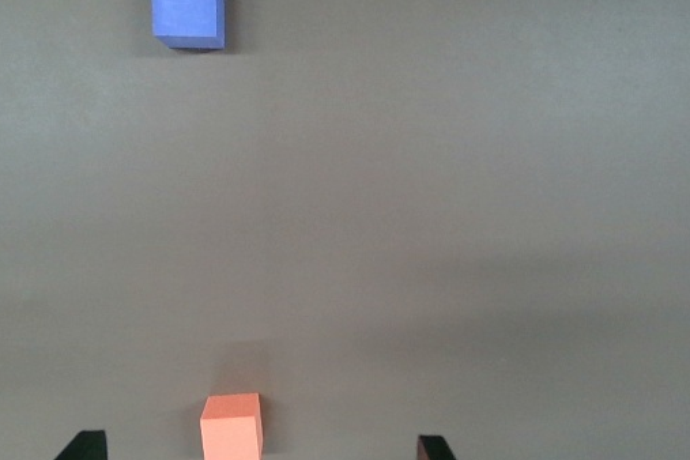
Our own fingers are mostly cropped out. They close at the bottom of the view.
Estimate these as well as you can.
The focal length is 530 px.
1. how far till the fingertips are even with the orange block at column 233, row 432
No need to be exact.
approx. 40 centimetres
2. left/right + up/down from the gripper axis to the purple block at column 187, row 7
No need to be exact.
9 centimetres left, 25 centimetres up
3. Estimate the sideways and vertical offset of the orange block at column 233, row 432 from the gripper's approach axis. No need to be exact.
6 centimetres left, 18 centimetres down
